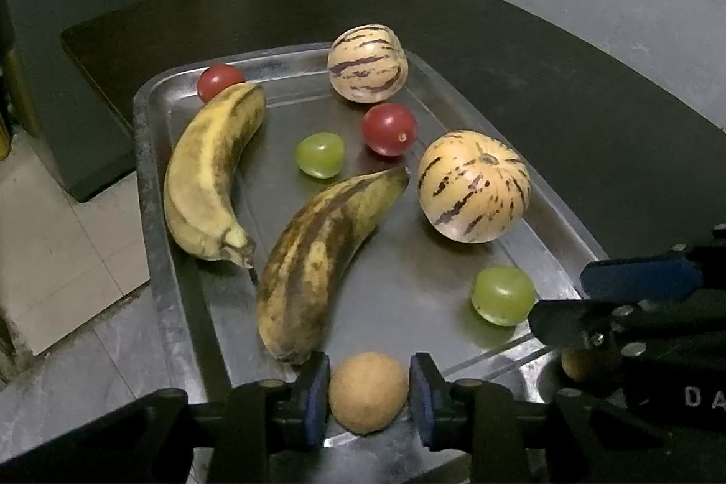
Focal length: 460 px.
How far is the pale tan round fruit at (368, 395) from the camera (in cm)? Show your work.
Real size ~ 2.6 cm
Opposite edges: (368, 351), (368, 432)
Size in the image = 432 - 351 = 81 px
Distance from the camera = focal length * real size / size in the image = 460 * 2.6 / 81 = 14.8 cm
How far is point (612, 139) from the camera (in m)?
0.32
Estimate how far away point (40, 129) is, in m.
0.94
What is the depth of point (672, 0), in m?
0.36
